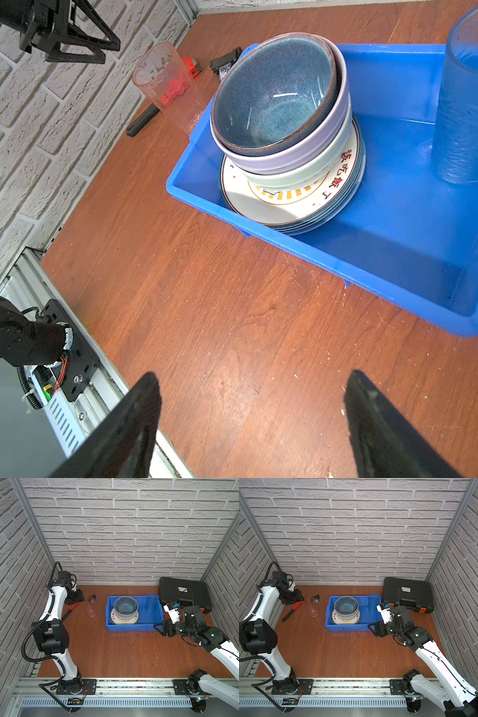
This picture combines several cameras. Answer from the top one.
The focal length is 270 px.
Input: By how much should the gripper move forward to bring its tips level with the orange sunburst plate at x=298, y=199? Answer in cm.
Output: 27.1cm or so.
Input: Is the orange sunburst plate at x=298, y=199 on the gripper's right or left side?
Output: The orange sunburst plate at x=298, y=199? right.
